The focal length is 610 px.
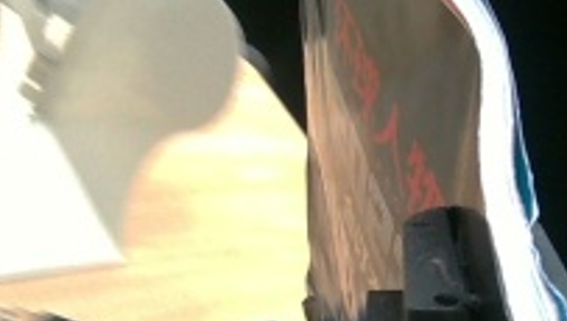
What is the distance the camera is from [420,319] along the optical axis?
0.076m

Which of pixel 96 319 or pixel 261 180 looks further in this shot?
pixel 261 180

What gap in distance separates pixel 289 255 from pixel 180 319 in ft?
0.446

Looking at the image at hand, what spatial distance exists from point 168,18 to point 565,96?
94.6 centimetres

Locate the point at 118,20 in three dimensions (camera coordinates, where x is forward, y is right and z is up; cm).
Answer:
(43.3, -10.3, 8.9)

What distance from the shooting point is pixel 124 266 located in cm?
41.7

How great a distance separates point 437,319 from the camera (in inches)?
2.98

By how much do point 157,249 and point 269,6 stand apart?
1252 millimetres

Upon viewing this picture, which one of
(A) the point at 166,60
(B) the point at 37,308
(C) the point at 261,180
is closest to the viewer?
(B) the point at 37,308

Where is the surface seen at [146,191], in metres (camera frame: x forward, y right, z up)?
(0.483, -0.099, -0.025)

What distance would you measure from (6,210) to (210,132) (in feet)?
0.722

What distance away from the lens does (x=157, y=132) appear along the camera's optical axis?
15.81 inches

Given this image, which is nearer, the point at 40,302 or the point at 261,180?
the point at 40,302

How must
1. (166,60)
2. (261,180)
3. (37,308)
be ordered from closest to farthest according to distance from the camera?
(37,308) < (166,60) < (261,180)

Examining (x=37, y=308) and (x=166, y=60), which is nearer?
(x=37, y=308)

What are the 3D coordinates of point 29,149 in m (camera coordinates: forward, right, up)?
(0.449, -0.166, 0.005)

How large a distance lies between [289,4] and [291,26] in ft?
0.184

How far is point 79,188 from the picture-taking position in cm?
44.6

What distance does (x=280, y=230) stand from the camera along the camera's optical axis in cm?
53.8

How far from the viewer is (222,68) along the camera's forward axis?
1.192ft

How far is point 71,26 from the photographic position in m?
0.439

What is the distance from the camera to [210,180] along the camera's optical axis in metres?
0.537

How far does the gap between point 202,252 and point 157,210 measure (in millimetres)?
45
